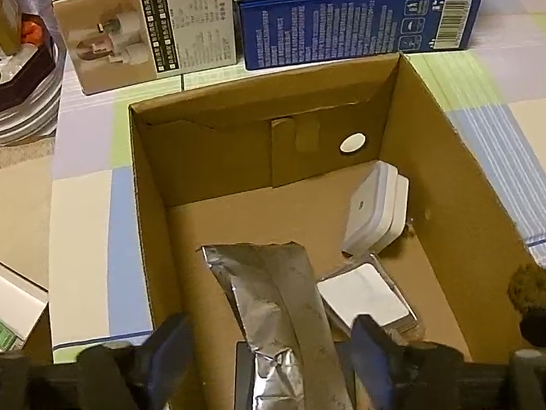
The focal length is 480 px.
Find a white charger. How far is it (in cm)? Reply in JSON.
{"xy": [378, 211], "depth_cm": 34.8}
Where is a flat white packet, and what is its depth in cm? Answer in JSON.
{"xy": [366, 298], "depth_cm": 33.7}
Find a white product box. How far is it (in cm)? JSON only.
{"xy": [143, 11], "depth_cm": 44.0}
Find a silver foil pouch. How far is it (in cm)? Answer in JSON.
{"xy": [291, 314], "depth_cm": 27.2}
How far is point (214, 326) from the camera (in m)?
0.362
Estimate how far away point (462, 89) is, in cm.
50.8
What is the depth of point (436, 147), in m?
0.330
